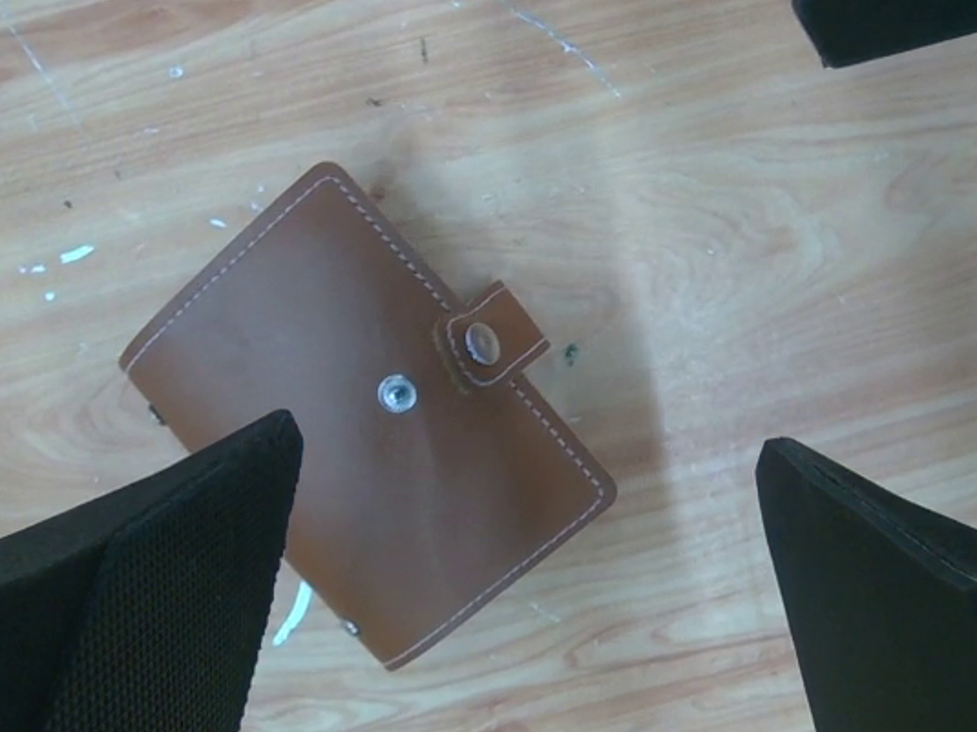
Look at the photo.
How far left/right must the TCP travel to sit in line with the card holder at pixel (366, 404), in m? left by 0.039 meters
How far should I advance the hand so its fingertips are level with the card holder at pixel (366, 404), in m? about 0.028 meters
